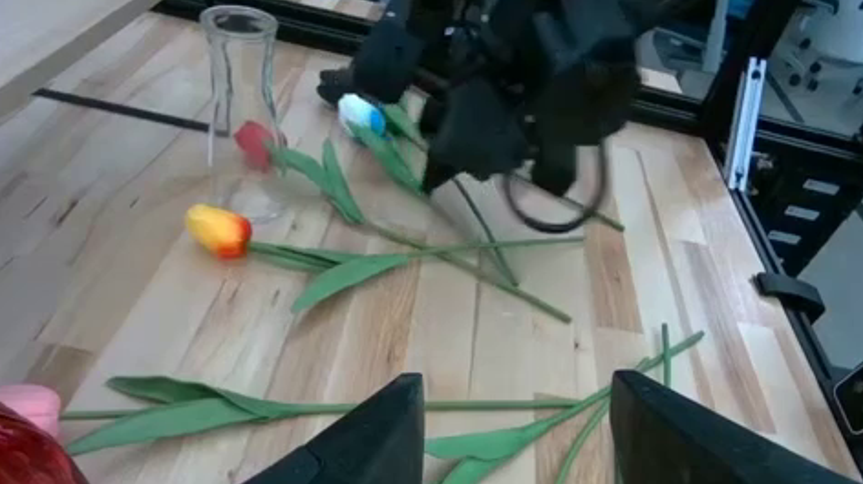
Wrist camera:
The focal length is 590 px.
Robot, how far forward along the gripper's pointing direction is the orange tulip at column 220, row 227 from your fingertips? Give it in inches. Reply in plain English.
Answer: In the pointing direction, the distance still to close between the jaws and the orange tulip at column 220, row 227 is 12.0 inches.
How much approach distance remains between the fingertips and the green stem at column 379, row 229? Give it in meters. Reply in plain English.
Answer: Moving straight along its axis, the tool tip reaches the level of the green stem at column 379, row 229 after 0.369 meters.
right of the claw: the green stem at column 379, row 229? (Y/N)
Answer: N
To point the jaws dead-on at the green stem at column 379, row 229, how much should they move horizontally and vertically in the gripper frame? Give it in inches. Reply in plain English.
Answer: The sideways and vertical offset from the gripper's axis to the green stem at column 379, row 229 is 3.3 inches to the left and 2.2 inches down.
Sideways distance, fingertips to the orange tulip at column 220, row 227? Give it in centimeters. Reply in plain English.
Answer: The lateral move that lines the hand up with the orange tulip at column 220, row 227 is 18.5 centimeters to the left.
